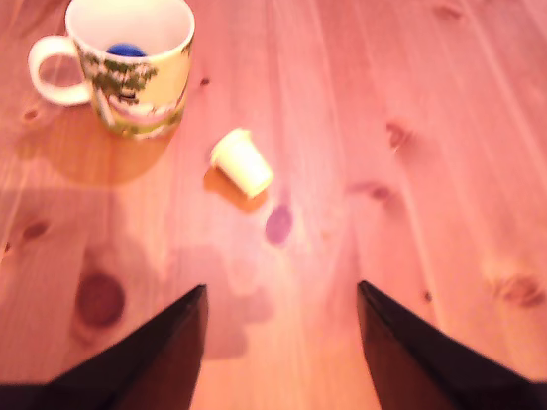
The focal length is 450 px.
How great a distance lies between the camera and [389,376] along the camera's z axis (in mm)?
101

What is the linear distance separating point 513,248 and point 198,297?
31.1cm

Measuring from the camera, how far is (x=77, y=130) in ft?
1.101

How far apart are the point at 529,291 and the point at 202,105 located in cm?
29.0

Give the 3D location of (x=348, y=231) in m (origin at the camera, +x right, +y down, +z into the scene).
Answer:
(0.055, 0.019, 0.333)

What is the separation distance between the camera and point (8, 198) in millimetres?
295

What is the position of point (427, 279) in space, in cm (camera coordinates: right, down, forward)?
(11.0, 5.3, 32.4)

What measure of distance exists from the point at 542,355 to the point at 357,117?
22.8 cm

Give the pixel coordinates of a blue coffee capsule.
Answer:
[126,51]

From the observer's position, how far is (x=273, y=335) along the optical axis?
281 millimetres

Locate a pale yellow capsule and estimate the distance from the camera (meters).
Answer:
(242, 163), 0.320 meters

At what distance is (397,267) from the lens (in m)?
0.324

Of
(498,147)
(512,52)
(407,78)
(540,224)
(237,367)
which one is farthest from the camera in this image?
(512,52)

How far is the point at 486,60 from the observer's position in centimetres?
48.4

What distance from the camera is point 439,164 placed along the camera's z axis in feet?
1.271

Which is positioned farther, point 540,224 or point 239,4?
point 239,4

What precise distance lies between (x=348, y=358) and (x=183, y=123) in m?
0.215

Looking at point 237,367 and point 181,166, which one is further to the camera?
point 181,166

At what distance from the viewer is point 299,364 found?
274 mm
